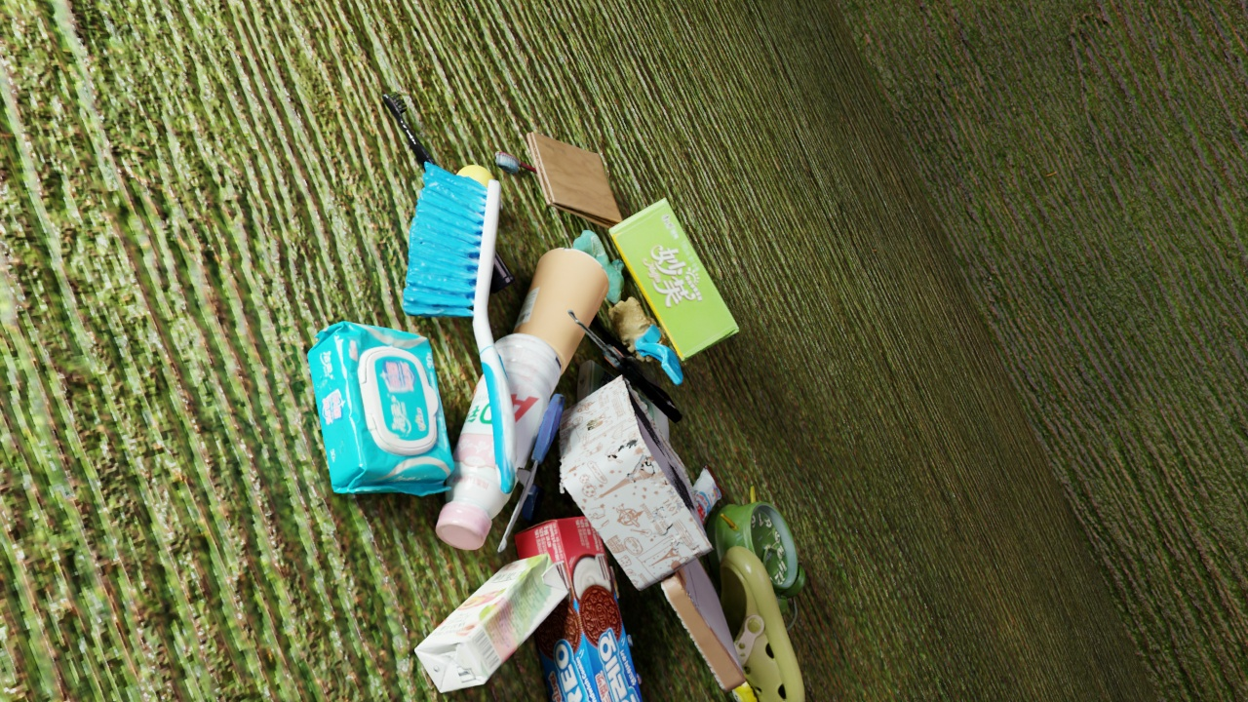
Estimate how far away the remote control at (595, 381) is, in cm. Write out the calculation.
Opposite edges: (577, 378), (668, 419)
True size parallel to the image plane ~ 10.7 cm
Size in the image = sqrt((668 - 577)**2 + (419 - 378)**2) = 100 px
Focal length ~ 890 px
Depth = focal length * true size / size in the image = 890 * 10.7 / 100 = 95.2 cm
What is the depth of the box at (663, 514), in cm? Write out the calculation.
Opposite edges: (561, 427), (745, 679)
True size parallel to the image plane ~ 29.0 cm
Size in the image = sqrt((745 - 561)**2 + (679 - 427)**2) = 312 px
Depth = focal length * true size / size in the image = 890 * 29.0 / 312 = 82.7 cm
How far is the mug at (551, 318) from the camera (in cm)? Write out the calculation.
Opposite edges: (558, 247), (563, 371)
True size parallel to the image plane ~ 12.2 cm
Size in the image = sqrt((563 - 558)**2 + (371 - 247)**2) = 124 px
Depth = focal length * true size / size in the image = 890 * 12.2 / 124 = 87.6 cm
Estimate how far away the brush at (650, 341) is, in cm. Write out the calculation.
Opposite edges: (617, 301), (677, 384)
True size parallel to the image plane ~ 10.5 cm
Size in the image = sqrt((677 - 617)**2 + (384 - 301)**2) = 102 px
Depth = focal length * true size / size in the image = 890 * 10.5 / 102 = 91.6 cm
